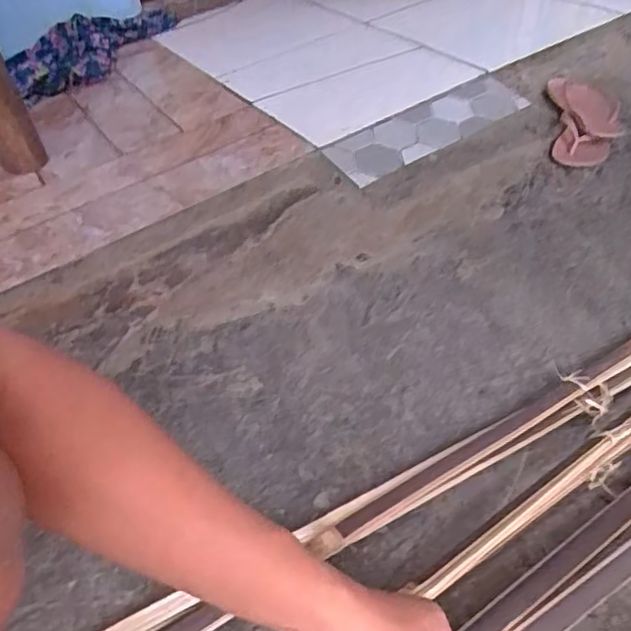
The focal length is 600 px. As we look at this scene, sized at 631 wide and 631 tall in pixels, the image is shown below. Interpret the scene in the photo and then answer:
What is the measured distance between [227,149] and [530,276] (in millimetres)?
570

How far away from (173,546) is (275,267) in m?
0.60

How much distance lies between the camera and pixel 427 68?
1.16 m

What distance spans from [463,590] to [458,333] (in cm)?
32.5

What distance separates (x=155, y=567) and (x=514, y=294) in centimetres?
63.6

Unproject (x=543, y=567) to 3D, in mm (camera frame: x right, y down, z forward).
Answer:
(205, 226, 542)

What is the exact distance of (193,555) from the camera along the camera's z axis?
342mm

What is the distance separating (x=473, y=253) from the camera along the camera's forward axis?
901 mm

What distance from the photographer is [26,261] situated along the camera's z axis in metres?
0.94

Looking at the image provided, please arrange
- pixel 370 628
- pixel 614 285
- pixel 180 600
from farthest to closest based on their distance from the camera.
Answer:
pixel 614 285, pixel 180 600, pixel 370 628

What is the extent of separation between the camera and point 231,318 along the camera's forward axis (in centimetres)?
84.4

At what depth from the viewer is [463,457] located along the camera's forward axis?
607 mm

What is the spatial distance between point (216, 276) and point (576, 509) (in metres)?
0.58

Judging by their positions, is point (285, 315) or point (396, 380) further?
point (285, 315)

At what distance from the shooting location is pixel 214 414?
29.05 inches

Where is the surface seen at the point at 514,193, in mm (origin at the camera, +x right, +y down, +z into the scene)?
(321, -198, 977)

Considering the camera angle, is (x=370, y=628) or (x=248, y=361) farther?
(x=248, y=361)

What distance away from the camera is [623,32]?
1.30 metres

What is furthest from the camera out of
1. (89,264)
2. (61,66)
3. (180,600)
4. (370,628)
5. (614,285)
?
(61,66)

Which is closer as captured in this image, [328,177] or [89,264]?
[89,264]

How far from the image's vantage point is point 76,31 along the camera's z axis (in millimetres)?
1465

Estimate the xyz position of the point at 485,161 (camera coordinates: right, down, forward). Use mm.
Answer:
(290, -262, 1028)

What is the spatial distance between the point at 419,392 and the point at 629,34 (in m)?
1.07
